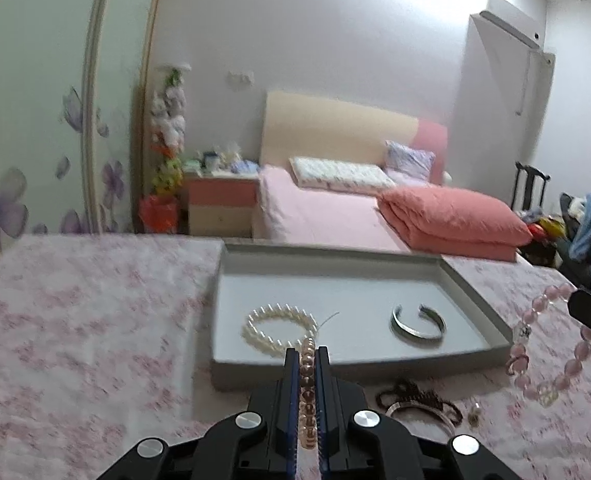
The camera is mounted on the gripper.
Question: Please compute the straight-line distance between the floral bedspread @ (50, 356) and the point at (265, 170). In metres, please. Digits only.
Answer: 2.01

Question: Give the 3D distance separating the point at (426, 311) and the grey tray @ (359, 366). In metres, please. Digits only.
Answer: 0.17

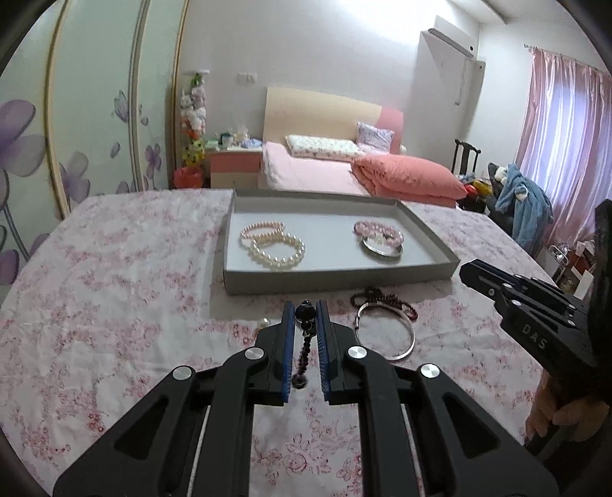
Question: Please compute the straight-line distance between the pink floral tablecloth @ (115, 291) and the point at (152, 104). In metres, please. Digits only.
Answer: 1.75

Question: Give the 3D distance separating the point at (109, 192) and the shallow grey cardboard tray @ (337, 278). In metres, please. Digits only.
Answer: 1.32

